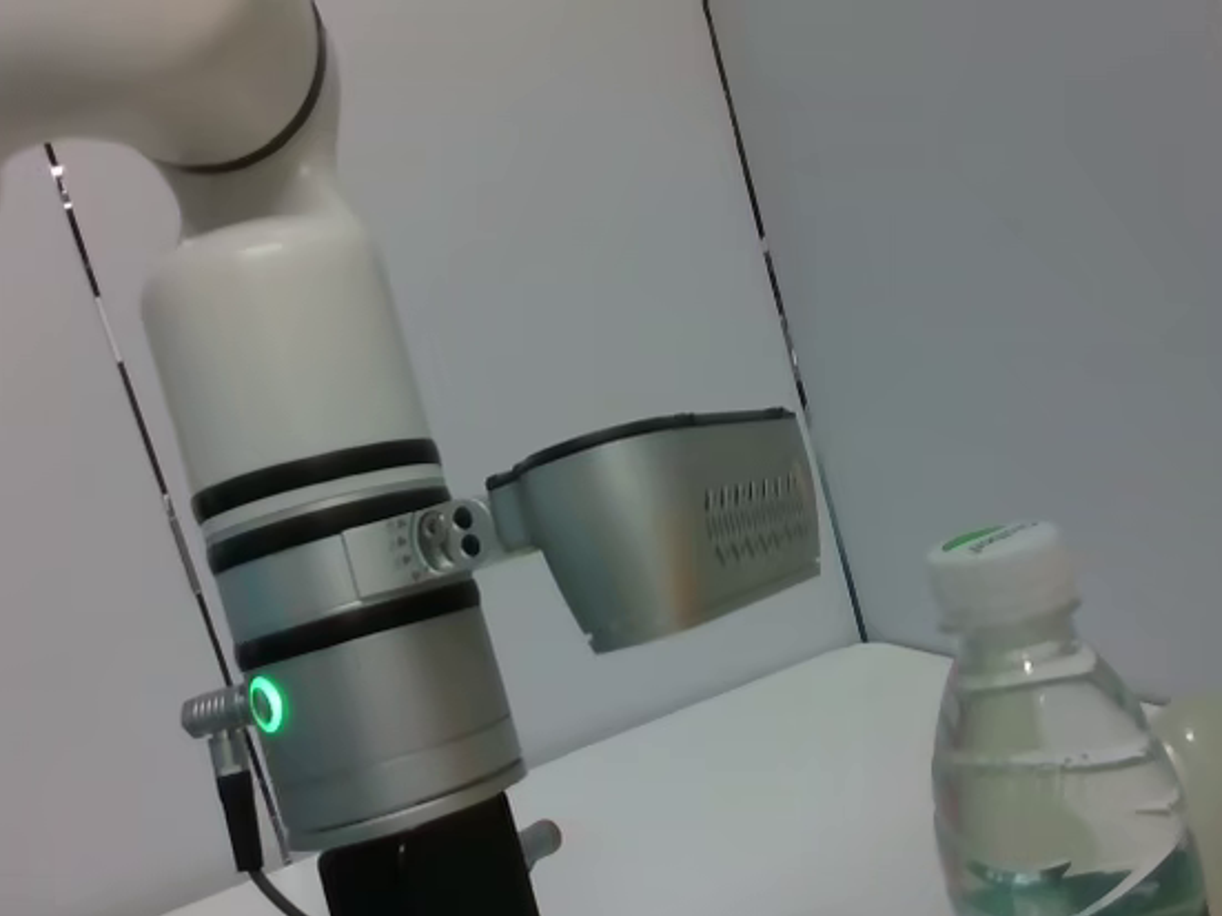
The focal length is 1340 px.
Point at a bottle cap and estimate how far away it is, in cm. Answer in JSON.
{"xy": [1001, 575], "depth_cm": 31.0}
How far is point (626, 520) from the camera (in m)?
0.31
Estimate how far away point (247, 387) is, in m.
0.31
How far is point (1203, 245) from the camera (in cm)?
56.3
